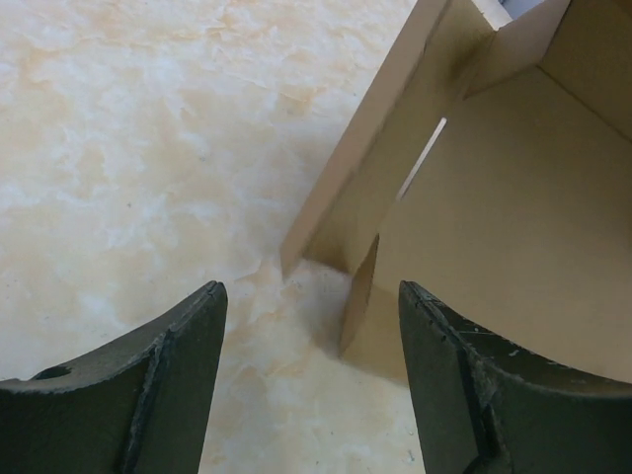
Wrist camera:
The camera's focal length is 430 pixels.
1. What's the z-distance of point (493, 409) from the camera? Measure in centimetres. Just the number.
7
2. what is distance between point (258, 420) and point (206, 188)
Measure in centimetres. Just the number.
15
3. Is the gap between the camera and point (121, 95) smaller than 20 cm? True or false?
false
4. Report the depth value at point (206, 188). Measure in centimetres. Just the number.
29
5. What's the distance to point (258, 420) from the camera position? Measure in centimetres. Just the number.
23
